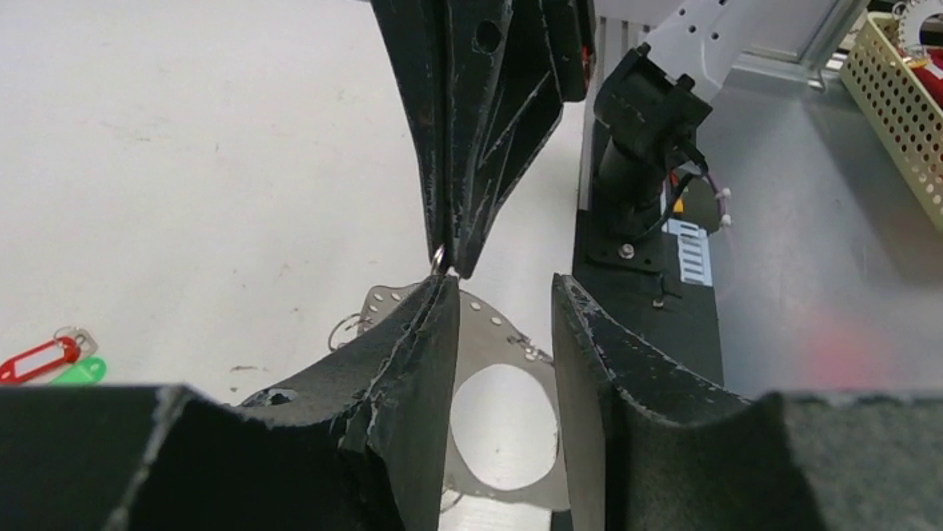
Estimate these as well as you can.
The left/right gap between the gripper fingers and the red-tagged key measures 314 millimetres to the left.
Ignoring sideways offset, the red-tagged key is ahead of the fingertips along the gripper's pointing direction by 97 millimetres.
